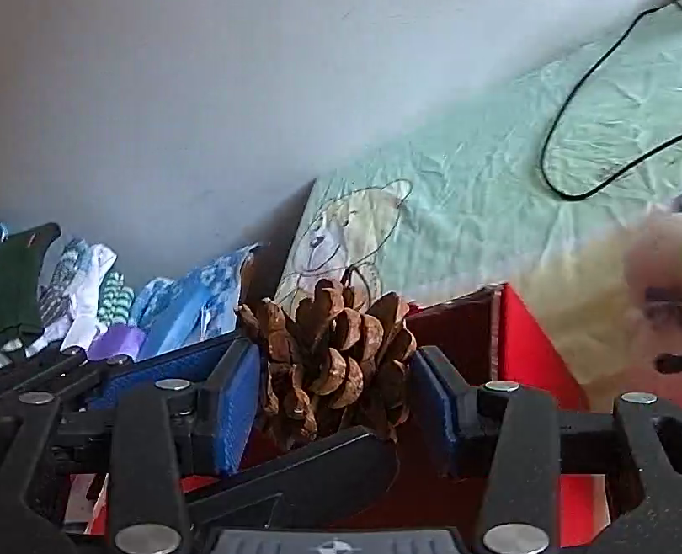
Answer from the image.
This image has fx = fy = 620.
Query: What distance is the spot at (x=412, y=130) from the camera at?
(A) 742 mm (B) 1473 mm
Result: (A) 742 mm
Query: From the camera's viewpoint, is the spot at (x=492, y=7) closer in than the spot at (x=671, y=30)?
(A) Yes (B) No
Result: (B) No
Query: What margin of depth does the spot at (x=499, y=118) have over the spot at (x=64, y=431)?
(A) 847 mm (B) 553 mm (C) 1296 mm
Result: (B) 553 mm
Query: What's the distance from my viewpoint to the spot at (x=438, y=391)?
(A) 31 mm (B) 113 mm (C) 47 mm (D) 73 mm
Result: (B) 113 mm
